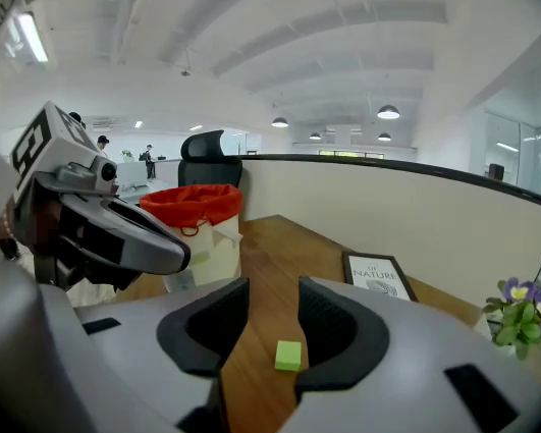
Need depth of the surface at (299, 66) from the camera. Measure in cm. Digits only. 277.1
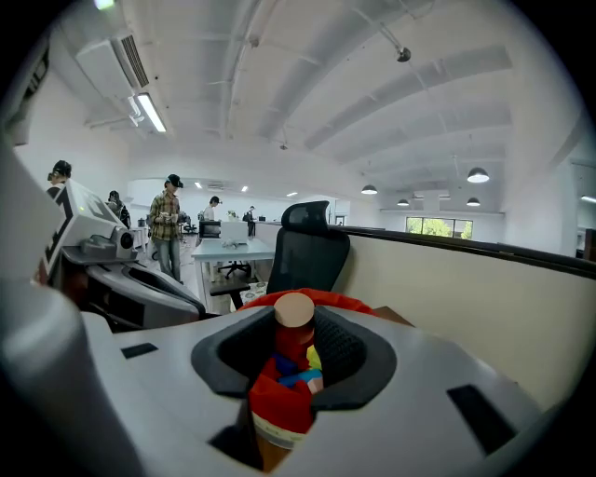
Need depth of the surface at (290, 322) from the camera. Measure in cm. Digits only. 9.7
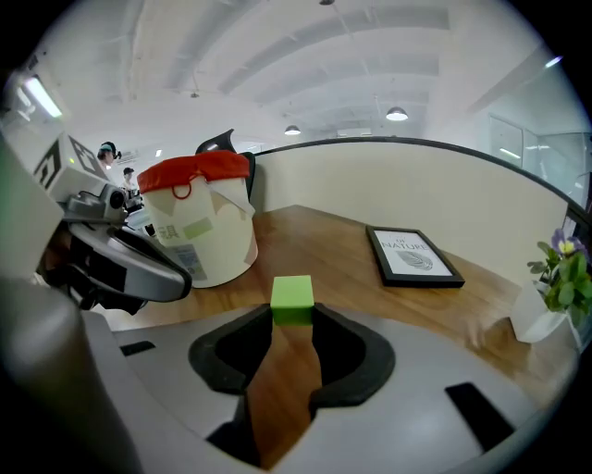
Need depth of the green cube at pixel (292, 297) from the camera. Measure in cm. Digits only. 10.0
